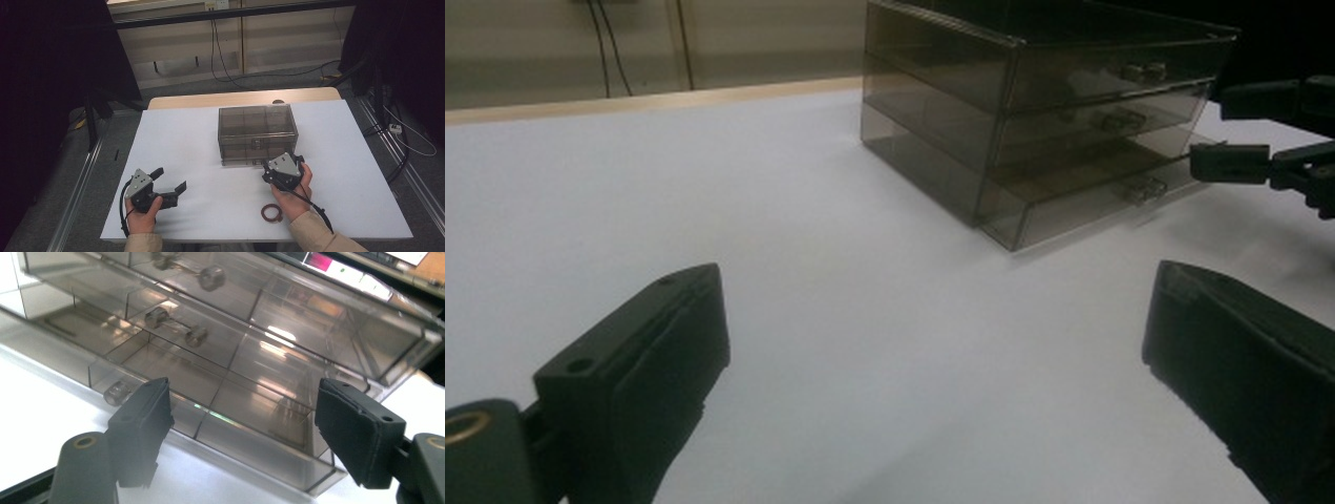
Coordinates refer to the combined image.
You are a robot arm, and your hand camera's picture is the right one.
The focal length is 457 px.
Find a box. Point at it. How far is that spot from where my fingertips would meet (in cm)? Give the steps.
Where the fingertips would meet: pixel (930, 282), depth ≈ 11.4 cm
Box: pixel (1045, 106), depth ≈ 24.6 cm
Forward = object depth - fingertip depth = 24.6 - 11.4 = 13.2 cm
Right of the fingertips ≈ 7.4 cm
Down from the fingertips ≈ -8.7 cm
Straight-line distance = sqrt(forward^2 + right^2 + down^2) = sqrt(13.2^2 + 7.4^2 + (-8.7)^2) = 17.5 cm
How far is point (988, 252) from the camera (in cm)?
25.5
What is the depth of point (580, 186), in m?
0.269
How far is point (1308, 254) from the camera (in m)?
0.287
